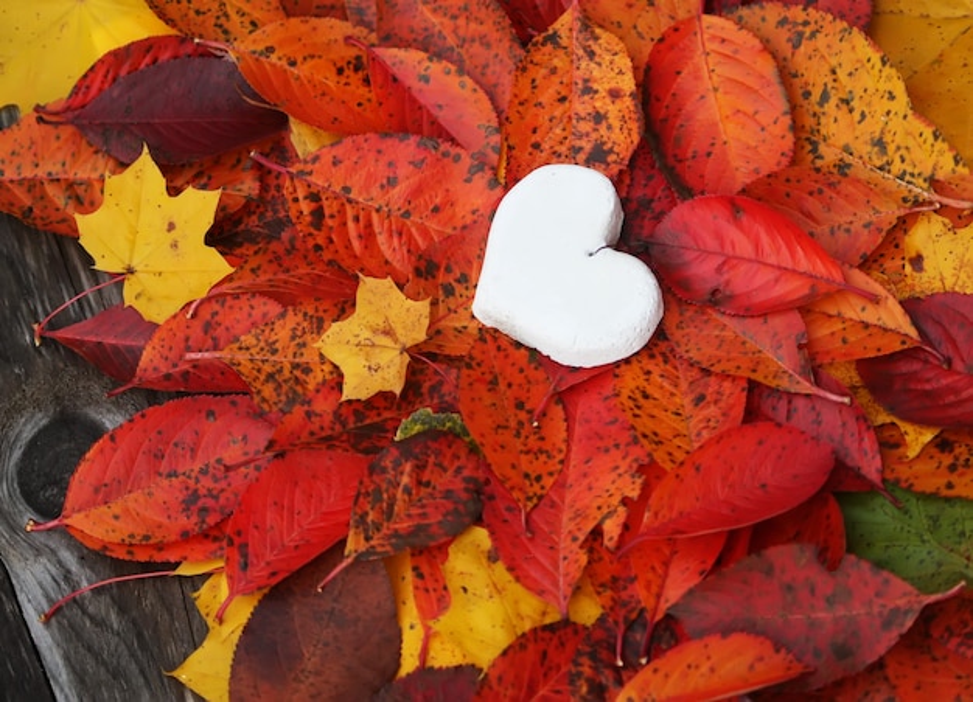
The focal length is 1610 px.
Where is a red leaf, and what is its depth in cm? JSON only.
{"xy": [805, 609], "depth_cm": 49.0}
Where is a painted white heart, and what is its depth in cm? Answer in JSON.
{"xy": [566, 271], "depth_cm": 49.6}
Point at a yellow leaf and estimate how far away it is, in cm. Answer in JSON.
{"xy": [476, 608], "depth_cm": 52.9}
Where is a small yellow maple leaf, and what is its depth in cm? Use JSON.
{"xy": [154, 239], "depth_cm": 54.5}
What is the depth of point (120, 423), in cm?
56.1
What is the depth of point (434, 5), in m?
0.533
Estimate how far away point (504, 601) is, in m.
0.528
